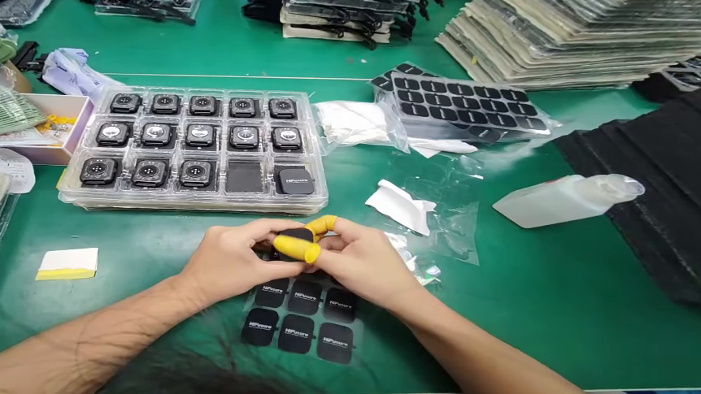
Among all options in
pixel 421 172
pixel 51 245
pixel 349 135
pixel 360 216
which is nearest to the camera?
pixel 51 245

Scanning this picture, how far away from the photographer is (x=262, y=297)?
10.50 inches

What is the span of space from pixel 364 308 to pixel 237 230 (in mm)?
194

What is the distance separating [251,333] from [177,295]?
0.096 m

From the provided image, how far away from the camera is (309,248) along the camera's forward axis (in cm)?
26.4

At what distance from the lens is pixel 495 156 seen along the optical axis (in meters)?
0.562

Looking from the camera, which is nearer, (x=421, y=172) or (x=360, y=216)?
(x=360, y=216)

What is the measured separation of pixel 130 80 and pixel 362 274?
52.3cm

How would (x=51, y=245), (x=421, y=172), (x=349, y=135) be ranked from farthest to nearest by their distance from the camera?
(x=421, y=172)
(x=349, y=135)
(x=51, y=245)

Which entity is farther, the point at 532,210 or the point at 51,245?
the point at 532,210

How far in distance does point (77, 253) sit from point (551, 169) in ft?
2.344

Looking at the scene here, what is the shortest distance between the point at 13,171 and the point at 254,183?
1.065ft

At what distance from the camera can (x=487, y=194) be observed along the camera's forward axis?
19.76 inches

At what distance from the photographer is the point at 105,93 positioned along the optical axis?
250 mm

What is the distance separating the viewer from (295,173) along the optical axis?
30.9cm

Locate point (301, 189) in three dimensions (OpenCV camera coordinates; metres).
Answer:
(-0.052, -0.011, 0.304)

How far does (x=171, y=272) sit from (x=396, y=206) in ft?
1.015

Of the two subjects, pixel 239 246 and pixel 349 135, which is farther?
pixel 349 135

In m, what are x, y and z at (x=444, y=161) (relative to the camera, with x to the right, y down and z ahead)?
(0.132, -0.075, 0.511)

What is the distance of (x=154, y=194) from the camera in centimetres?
23.2

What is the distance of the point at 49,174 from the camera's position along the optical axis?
0.218m

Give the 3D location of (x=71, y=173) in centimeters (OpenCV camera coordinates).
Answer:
(-29.0, -3.2, 18.9)

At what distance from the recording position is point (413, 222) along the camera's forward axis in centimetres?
41.0
